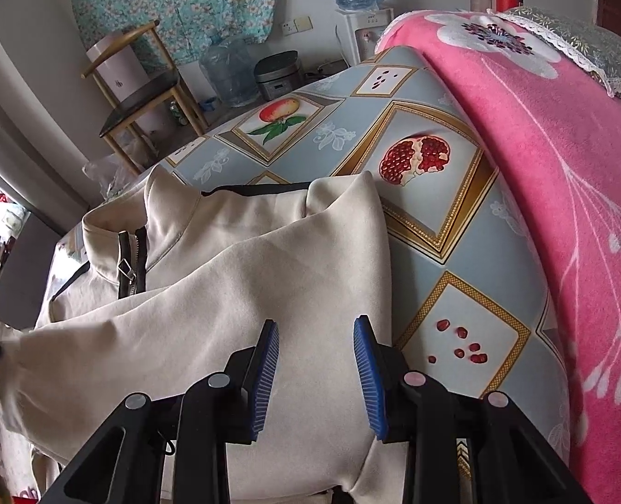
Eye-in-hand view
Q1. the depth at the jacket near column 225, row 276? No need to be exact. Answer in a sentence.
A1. The jacket near column 225, row 276 sits about 198mm away.

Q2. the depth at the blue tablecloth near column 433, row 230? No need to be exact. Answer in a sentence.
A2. The blue tablecloth near column 433, row 230 sits about 181mm away.

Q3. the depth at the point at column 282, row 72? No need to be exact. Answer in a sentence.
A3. The point at column 282, row 72 sits about 1178mm away.

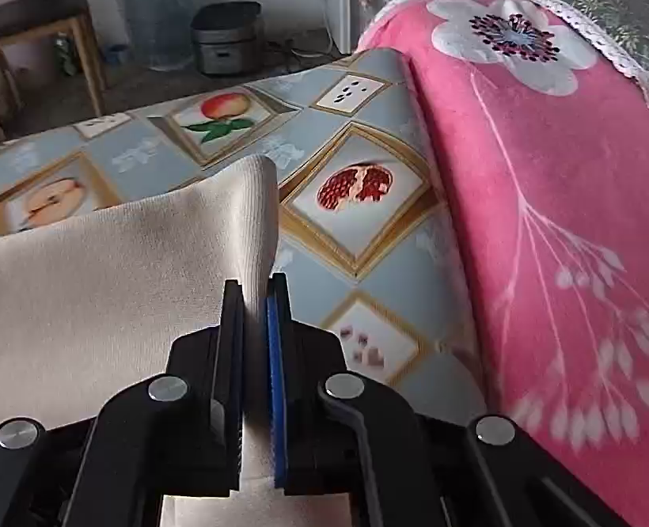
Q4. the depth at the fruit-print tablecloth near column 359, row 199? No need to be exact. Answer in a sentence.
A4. The fruit-print tablecloth near column 359, row 199 sits about 388mm away.

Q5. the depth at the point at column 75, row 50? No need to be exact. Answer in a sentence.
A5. The point at column 75, row 50 sits about 1563mm away.

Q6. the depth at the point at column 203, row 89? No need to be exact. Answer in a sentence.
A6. The point at column 203, row 89 sits about 1523mm away.

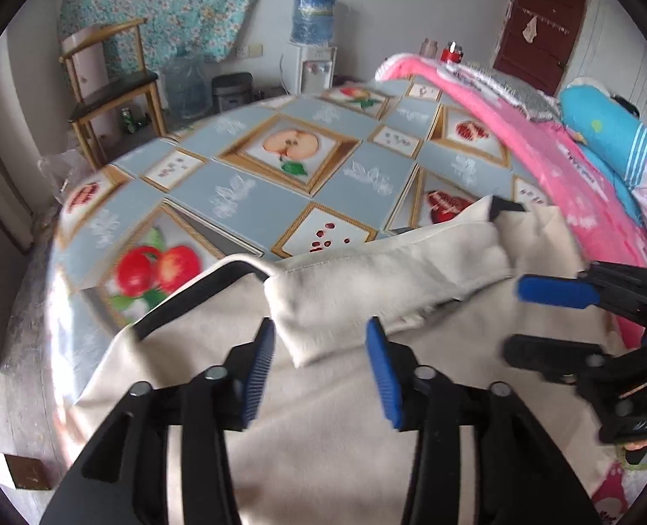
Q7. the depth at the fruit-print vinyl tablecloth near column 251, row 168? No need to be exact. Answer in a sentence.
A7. The fruit-print vinyl tablecloth near column 251, row 168 sits about 268mm away.

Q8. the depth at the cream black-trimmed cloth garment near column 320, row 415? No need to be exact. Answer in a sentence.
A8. The cream black-trimmed cloth garment near column 320, row 415 sits about 128mm away.

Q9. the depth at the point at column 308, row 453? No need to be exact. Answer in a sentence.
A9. The point at column 308, row 453 sits about 120mm away.

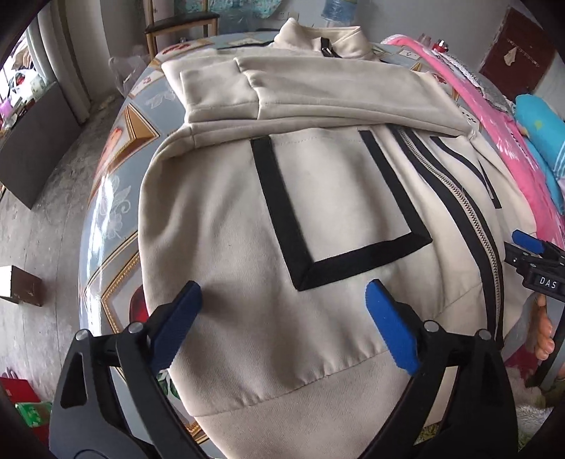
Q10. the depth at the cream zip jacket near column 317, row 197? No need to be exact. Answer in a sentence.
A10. The cream zip jacket near column 317, row 197 sits about 147mm away.

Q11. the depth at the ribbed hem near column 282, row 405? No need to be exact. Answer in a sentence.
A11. The ribbed hem near column 282, row 405 sits about 85mm away.

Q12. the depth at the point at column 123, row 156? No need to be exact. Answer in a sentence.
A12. The point at column 123, row 156 sits about 157mm away.

